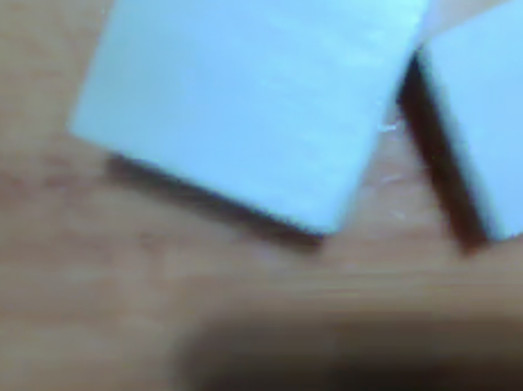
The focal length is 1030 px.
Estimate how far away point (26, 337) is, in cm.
27.8
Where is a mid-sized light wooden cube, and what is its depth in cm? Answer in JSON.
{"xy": [260, 37], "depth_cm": 21.3}
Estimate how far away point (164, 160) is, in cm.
21.6
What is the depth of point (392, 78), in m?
0.216
